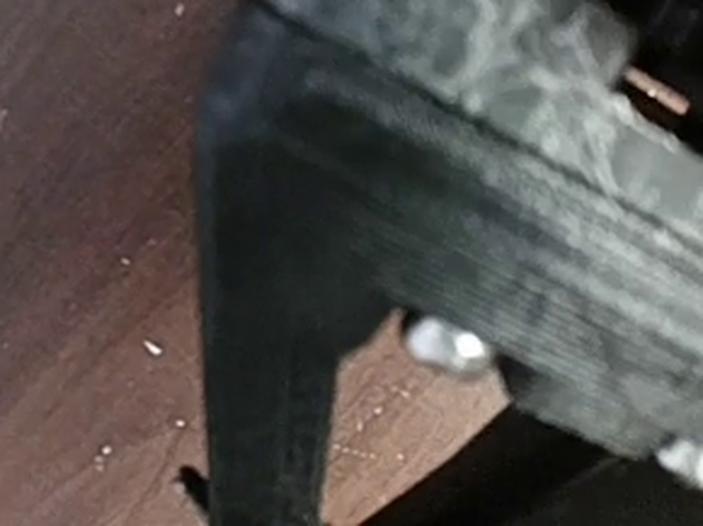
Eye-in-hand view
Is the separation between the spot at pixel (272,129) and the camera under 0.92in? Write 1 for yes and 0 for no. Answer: 0
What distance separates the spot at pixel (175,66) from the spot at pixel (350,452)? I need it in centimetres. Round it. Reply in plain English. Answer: In the real scene, the spot at pixel (175,66) and the spot at pixel (350,452) are separated by 11cm, point to point.
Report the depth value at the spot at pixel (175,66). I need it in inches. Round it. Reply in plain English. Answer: From the lens, the spot at pixel (175,66) is about 8in away.
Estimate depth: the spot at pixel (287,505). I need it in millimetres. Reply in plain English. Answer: The distance between the lens and the spot at pixel (287,505) is 64mm.
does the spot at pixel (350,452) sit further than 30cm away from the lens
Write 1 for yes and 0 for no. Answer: 0
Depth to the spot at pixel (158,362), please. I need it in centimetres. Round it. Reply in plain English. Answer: Seen from the camera, the spot at pixel (158,362) lies at a depth of 21cm.
